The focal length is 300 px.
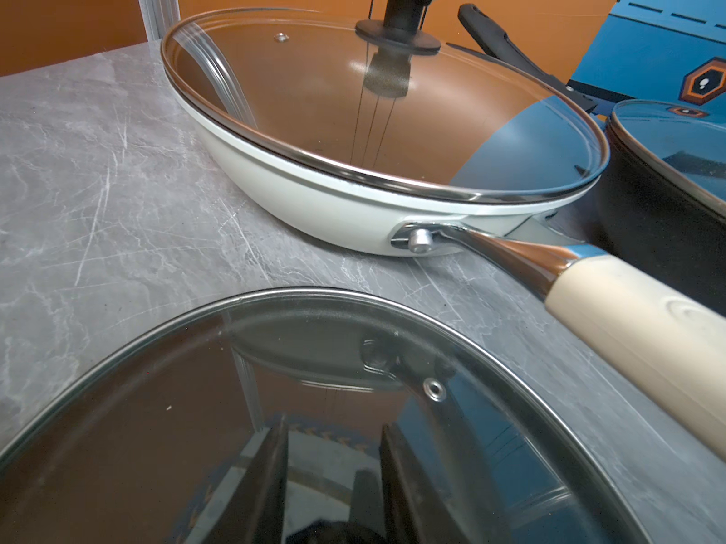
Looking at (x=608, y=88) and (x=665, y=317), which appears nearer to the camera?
(x=665, y=317)

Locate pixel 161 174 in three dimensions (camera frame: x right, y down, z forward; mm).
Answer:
(-169, -76, 239)

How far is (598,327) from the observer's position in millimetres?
108

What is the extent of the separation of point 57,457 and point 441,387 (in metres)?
0.17

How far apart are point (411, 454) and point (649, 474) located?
0.569 ft

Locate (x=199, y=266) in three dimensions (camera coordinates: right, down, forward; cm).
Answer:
(-10.8, -0.4, 19.1)

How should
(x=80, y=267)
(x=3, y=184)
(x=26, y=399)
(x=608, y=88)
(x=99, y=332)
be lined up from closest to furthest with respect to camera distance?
(x=26, y=399), (x=99, y=332), (x=80, y=267), (x=3, y=184), (x=608, y=88)

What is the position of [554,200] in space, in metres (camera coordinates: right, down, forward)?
(0.091, -0.033, 0.155)

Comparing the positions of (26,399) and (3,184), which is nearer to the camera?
(26,399)

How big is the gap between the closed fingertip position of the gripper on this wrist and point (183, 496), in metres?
0.07

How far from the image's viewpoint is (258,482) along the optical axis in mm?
70

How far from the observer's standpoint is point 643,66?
39.5 cm

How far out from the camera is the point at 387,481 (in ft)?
0.31

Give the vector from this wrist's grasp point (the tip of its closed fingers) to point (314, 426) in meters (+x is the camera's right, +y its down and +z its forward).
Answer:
(-0.015, 0.018, 0.046)

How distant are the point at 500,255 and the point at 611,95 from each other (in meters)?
0.44

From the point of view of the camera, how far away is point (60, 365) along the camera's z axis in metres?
0.14

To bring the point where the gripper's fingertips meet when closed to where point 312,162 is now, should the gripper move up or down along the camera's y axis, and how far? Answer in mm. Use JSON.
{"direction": "up", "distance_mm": 92}

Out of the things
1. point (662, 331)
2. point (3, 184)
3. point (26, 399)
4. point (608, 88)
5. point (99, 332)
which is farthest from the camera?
point (608, 88)

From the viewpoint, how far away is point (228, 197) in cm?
23.8

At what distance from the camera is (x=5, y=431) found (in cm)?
11.6

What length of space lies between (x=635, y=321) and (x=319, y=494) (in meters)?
0.13

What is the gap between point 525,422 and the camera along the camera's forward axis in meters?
0.16

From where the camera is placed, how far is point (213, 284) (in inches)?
7.26

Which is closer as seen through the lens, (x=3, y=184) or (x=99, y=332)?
(x=99, y=332)

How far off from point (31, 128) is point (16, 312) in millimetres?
202

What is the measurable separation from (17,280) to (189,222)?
97 mm

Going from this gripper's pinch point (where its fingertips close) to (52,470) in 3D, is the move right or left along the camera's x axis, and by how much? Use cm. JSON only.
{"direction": "left", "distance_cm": 10.9}
